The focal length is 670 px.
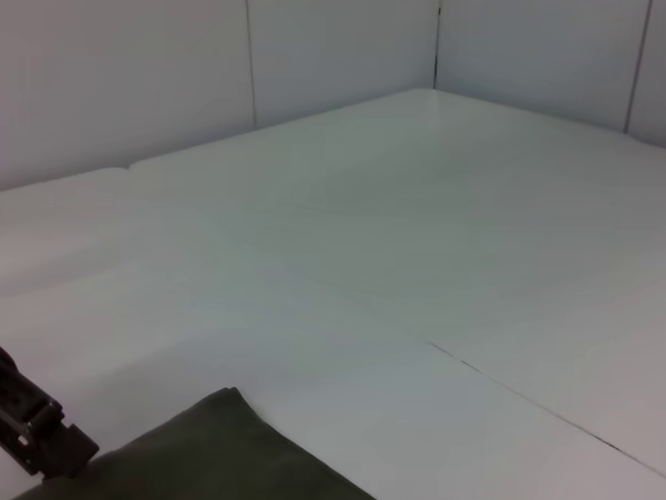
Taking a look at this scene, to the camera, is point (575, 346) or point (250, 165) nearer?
point (575, 346)

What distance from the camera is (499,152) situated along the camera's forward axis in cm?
92.3

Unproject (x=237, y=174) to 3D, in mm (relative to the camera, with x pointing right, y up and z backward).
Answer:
(-123, 98, -869)

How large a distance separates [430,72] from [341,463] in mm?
941

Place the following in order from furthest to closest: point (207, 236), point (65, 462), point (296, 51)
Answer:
point (296, 51) → point (207, 236) → point (65, 462)

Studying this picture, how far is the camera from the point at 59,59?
836mm

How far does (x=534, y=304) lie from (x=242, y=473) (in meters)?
0.295

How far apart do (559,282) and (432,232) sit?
0.146 m

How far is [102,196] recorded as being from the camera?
810 mm

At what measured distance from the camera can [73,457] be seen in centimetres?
38.5

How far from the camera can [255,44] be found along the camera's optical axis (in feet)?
3.259

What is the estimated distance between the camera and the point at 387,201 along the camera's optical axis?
780 mm

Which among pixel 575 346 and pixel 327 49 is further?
pixel 327 49

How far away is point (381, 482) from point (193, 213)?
44.4 cm

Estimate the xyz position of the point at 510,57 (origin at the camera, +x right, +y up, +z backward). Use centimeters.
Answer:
(28.2, 30.7, -107.9)

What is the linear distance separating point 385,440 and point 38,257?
0.422m

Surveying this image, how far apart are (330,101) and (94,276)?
597 mm

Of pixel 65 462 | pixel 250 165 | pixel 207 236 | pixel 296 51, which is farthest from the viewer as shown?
pixel 296 51

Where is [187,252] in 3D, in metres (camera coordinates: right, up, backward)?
(-0.146, -0.002, -0.675)

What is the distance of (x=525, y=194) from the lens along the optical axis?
79.0 cm

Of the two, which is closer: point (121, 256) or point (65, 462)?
point (65, 462)

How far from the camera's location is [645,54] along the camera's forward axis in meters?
0.911

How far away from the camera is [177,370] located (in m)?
0.496
